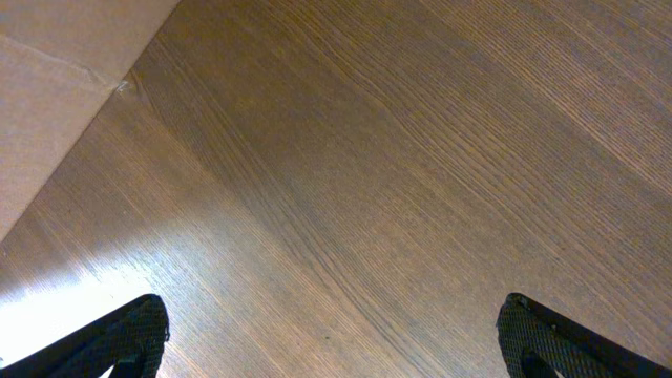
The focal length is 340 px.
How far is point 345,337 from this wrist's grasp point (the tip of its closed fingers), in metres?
0.280

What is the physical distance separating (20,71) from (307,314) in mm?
368

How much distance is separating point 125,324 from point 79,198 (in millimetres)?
440

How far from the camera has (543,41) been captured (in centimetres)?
31.2

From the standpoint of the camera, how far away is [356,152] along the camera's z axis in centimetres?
34.8

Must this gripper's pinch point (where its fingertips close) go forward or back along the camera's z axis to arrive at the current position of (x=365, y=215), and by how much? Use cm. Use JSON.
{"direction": "forward", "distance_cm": 25.0}

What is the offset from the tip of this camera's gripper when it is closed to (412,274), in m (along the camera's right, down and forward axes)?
(0.074, 0.049, 0.240)

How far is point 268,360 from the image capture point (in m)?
0.367

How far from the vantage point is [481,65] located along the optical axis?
1.062 ft

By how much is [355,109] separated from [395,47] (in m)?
0.073

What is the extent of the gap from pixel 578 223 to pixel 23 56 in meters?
0.537

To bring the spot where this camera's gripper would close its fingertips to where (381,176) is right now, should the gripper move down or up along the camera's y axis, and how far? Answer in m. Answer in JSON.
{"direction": "up", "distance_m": 0.047}

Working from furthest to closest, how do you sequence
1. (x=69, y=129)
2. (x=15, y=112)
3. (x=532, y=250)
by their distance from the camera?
(x=69, y=129) > (x=15, y=112) > (x=532, y=250)

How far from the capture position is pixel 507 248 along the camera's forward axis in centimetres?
31.8

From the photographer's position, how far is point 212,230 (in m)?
0.381

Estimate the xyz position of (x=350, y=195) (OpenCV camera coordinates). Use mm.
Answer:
(12, 6, 349)

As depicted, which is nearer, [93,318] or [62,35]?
[62,35]

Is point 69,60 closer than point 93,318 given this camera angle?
Yes

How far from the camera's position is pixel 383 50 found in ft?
1.125

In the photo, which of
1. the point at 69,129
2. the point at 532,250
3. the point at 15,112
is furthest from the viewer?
the point at 69,129

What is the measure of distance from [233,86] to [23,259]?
36.3 cm

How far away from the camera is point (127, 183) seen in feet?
1.330

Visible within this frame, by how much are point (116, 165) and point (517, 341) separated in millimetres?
455

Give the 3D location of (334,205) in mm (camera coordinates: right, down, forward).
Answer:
(-4, 16, 352)

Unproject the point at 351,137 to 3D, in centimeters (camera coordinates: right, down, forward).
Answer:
(1.3, -5.4, 34.9)

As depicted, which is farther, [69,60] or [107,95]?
[107,95]

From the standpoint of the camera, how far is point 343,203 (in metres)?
0.350
